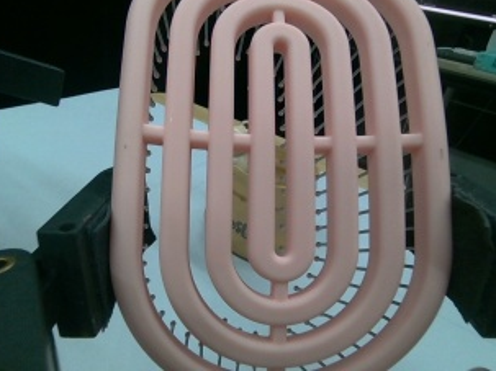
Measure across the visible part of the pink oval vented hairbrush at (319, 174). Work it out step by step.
Actual size: about 6.9 cm
Edge pixels: (115, 174), (447, 174)
Size in the image = 447 - 115 = 332 px
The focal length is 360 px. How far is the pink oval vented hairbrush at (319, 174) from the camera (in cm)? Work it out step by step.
Depth = focal length * actual size / size in the image = 360 * 6.9 / 332 = 7.5 cm
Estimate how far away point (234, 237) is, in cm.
27.9
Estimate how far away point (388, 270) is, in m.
0.072
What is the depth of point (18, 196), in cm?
31.6
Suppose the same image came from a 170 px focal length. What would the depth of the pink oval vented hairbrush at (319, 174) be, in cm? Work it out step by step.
Depth = focal length * actual size / size in the image = 170 * 6.9 / 332 = 3.5 cm
